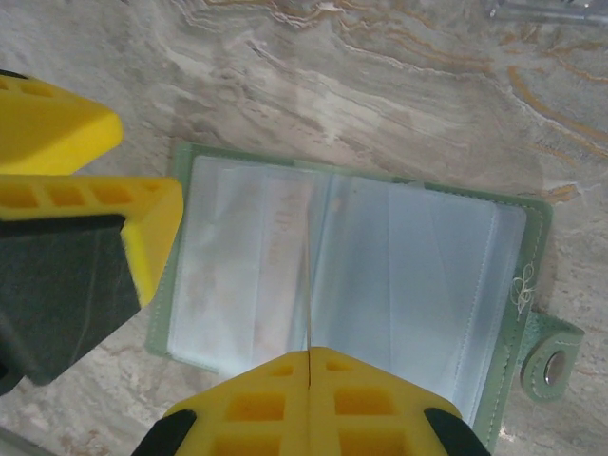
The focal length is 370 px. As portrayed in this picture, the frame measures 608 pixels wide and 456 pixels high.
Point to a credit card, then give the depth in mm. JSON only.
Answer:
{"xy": [308, 275], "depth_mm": 163}

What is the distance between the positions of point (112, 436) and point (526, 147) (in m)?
0.246

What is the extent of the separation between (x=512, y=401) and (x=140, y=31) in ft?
0.779

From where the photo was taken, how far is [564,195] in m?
0.135

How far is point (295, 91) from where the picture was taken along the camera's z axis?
0.163m

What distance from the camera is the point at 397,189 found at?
0.500 feet

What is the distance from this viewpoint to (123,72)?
0.190 meters

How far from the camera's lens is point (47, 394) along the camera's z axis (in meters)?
0.213

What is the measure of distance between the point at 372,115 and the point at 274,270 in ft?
0.260

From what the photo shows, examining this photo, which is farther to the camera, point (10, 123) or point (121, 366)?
point (121, 366)

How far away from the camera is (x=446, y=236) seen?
0.147 metres

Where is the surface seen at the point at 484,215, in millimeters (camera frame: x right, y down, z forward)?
(70, -5, 143)

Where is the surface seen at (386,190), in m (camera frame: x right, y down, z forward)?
(0.033, -0.016, 0.154)

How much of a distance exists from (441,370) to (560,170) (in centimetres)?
8.9

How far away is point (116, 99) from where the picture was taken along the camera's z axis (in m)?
0.192

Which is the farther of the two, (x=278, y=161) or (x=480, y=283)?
(x=278, y=161)

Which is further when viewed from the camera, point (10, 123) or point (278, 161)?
point (278, 161)

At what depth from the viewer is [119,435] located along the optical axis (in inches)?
7.85
